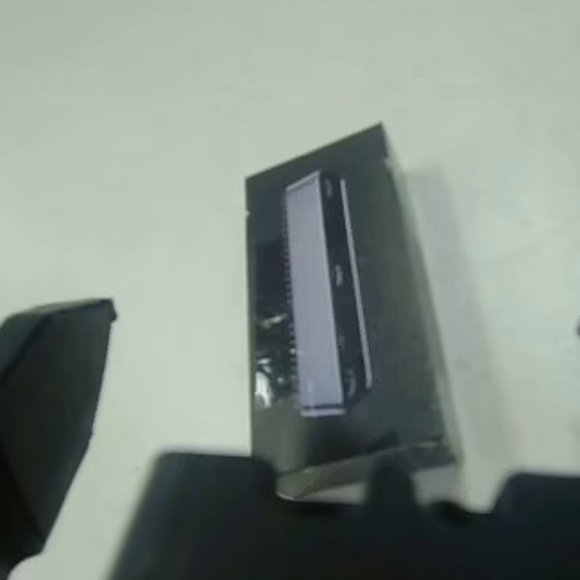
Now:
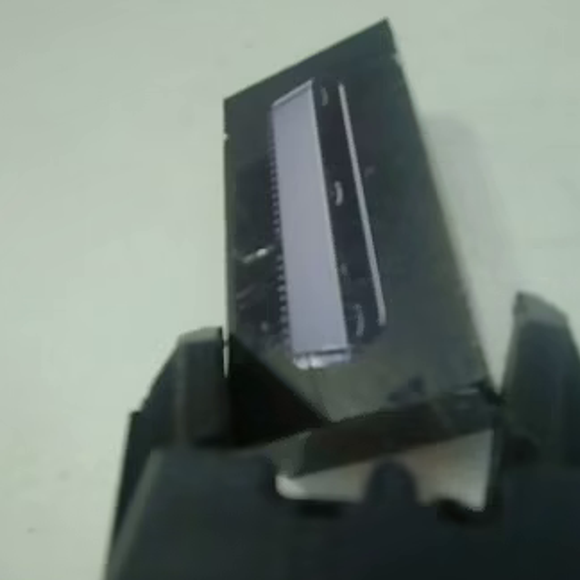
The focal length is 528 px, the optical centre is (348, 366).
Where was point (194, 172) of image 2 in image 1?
[232, 233]
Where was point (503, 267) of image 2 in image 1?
[468, 293]
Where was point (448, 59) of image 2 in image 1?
[426, 111]
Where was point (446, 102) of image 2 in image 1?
[424, 151]
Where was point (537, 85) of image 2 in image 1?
[499, 126]
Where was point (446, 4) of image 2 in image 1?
[425, 58]
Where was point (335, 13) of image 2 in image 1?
[335, 78]
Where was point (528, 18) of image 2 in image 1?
[494, 63]
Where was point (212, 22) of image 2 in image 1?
[239, 98]
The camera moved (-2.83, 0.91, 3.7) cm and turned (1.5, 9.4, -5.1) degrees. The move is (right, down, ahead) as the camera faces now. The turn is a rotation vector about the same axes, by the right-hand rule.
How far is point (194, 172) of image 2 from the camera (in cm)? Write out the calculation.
Match in image 1: (232, 233)
Lens distortion: small
With the camera's turn undone = (232, 233) rotated by (-1.5, -9.4, 5.1) degrees = (151, 227)
Parallax in y = 227 - 172 = 55 px
Pixels from centre = 227 - 366 = -139 px
Depth = (focal length × move down - pixels from centre × move ahead) / parallax = (528 × 0.91 - (-139) × 3.7) / 55 = (480.48 - (-514.3)) / 55 = 994.78 / 55 = 18.1 cm
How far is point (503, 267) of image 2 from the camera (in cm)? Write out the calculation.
Match in image 1: (468, 293)
Lens distortion: small
With the camera's turn undone = (468, 293) rotated by (-1.5, -9.4, 5.1) degrees = (384, 315)
Parallax in x = 384 - 503 = -119 px
Pixels from centre = 384 - 348 = 36 px
Depth = (focal length × move right - pixels from centre × move ahead) / parallax = (528 × (-2.83) - 36 × 3.7) / (-119) = (-1494.24 - 133.2) / (-119) = -1627.44 / (-119) = 13.7 cm
